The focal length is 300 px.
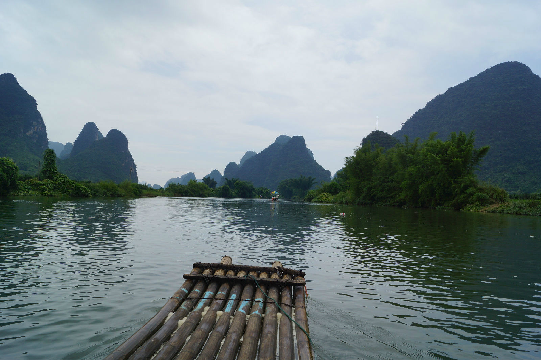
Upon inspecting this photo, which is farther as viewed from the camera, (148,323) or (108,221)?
(108,221)

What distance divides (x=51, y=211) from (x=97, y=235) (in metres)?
14.9

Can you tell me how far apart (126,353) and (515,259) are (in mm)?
13489

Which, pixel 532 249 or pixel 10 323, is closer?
pixel 10 323

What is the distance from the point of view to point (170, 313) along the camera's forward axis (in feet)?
16.3

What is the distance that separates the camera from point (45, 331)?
16.6 ft

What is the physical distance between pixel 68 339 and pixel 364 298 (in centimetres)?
593

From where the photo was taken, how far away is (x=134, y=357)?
3574mm

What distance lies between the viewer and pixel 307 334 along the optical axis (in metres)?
4.57

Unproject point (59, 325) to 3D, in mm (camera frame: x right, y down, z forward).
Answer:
(-3696, 2542, 5297)

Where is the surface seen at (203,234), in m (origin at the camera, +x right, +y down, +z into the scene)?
(-3.74, 3.04, 16.95)

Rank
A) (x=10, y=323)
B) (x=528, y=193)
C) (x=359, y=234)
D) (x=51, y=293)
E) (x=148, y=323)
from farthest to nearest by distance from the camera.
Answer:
(x=528, y=193) > (x=359, y=234) > (x=51, y=293) > (x=10, y=323) > (x=148, y=323)

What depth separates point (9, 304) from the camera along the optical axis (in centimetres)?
609

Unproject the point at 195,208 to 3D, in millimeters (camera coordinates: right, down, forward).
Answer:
(-9853, 3803, 39812)

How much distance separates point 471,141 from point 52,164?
74.7 m

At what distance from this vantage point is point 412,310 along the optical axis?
6.45 m

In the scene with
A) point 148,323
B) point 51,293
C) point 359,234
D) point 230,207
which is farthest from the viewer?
point 230,207

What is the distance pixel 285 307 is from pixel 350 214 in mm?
30975

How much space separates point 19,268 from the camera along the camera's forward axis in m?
8.66

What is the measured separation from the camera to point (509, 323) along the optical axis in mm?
5828

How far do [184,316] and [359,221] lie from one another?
78.3ft

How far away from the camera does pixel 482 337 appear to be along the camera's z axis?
523cm

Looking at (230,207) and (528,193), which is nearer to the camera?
(230,207)
